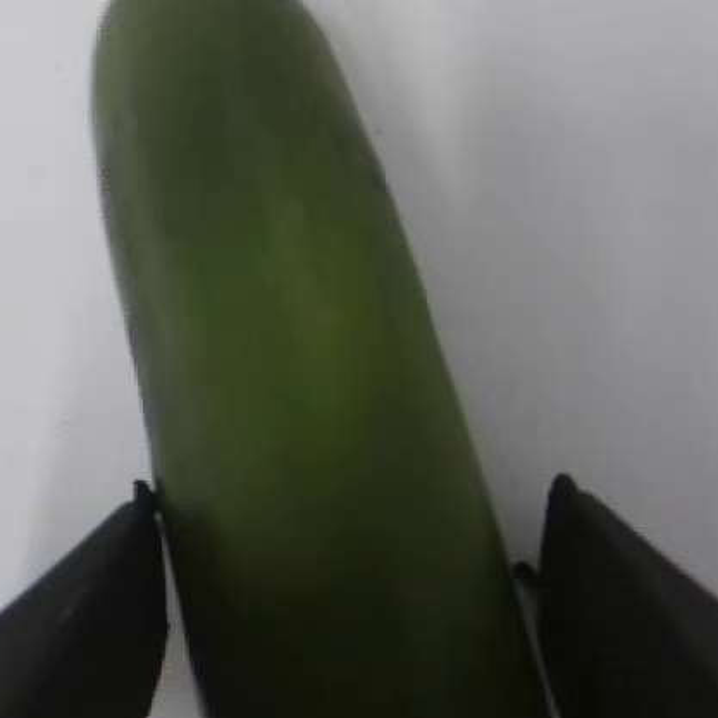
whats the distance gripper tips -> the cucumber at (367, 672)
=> 1.1 in
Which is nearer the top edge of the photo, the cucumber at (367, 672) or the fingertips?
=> the fingertips
